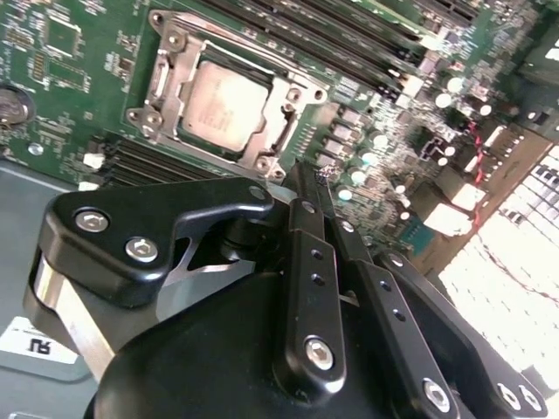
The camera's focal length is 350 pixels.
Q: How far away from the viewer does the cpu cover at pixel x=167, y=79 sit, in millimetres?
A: 188 millimetres from the camera.
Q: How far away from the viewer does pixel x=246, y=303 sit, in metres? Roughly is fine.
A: The camera is 0.08 metres from pixel x=246, y=303.
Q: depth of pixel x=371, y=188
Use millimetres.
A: That's 231 millimetres.
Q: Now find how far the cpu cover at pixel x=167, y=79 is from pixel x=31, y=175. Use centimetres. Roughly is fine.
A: It comes to 11 centimetres.
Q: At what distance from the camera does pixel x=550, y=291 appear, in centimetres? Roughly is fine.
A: Depth: 15 centimetres.
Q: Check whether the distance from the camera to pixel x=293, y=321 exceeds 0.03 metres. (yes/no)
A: Yes
